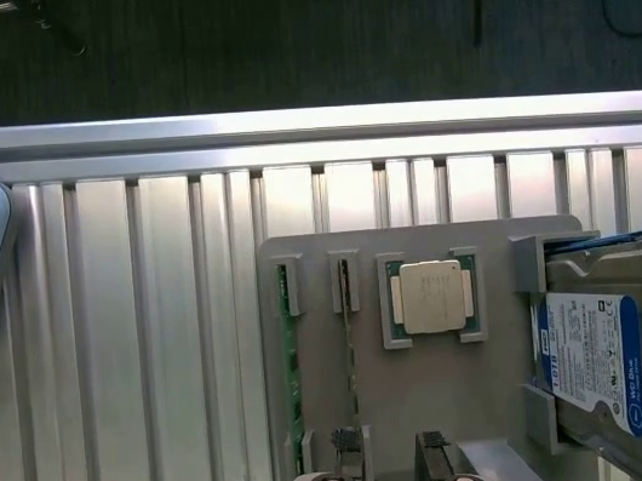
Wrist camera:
> If the robot collected items in top-down order as shown in the photo, which of the hard drive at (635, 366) or the square silver processor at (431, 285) would be collected later?
the hard drive
> What sign is the square silver processor's horizontal offset from centre if leftward counts as positive, positive or negative?
negative
> If the hard drive were knocked straight sideways toward the closer of the photo's left and right edges, which edge would it head for, left or right?
right
> If every pixel's y is replaced by the image height minus y, which side of the hard drive does the square silver processor land on, right or left?
left
> If the camera faces along -z, as in OpenGL, which would have the smaller z coordinate, the square silver processor or the hard drive?
the square silver processor
